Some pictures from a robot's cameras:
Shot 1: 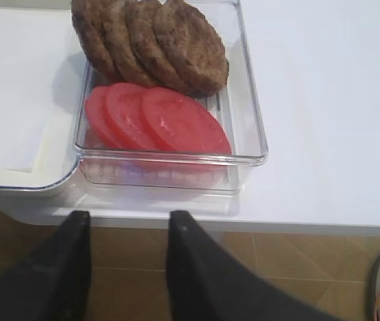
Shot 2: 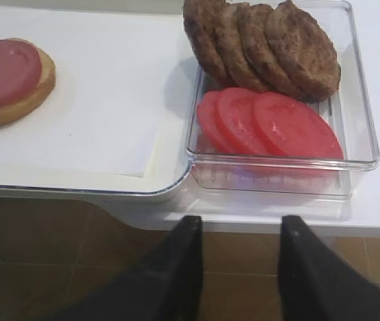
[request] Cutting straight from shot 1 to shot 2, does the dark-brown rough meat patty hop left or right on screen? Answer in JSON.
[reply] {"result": "right"}
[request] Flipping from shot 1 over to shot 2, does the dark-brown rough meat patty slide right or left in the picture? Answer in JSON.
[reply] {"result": "right"}
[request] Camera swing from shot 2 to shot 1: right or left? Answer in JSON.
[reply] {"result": "right"}
